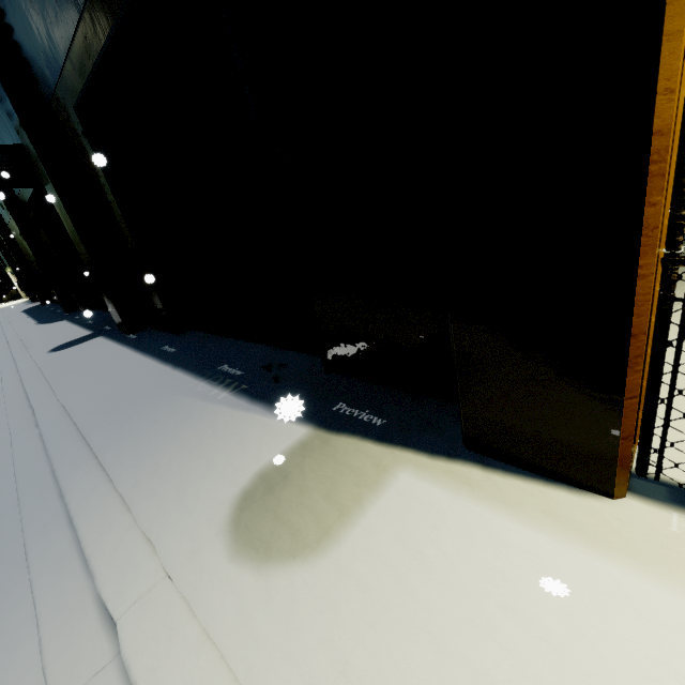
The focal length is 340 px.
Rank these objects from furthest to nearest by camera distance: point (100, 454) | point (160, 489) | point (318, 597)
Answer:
1. point (100, 454)
2. point (160, 489)
3. point (318, 597)

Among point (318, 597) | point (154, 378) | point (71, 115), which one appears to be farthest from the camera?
point (71, 115)

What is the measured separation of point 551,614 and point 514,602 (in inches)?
6.1

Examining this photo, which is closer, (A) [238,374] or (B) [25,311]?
(A) [238,374]

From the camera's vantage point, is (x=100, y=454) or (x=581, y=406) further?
(x=100, y=454)

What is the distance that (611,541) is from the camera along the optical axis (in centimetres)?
182

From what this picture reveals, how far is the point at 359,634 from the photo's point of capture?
1696 mm

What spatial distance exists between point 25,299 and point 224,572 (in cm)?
4318

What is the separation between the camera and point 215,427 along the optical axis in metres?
3.76

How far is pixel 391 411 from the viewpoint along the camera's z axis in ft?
10.8

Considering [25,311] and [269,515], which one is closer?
[269,515]

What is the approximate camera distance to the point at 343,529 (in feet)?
7.38

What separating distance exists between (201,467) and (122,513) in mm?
669

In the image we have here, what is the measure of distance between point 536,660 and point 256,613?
1384mm

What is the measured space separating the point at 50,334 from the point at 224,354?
9.86 m

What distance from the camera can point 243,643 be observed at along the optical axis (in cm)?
177

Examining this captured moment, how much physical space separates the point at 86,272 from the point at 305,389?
12.4 m

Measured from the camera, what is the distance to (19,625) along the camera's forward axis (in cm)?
245

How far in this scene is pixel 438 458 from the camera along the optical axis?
2625 mm

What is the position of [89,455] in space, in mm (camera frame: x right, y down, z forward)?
(-2792, 1245, 3777)

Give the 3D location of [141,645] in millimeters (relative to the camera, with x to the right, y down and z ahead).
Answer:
(-1082, 1636, 1847)

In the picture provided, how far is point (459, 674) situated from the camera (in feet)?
4.84

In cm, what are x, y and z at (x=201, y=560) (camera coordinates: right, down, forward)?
(-94, 145, 228)
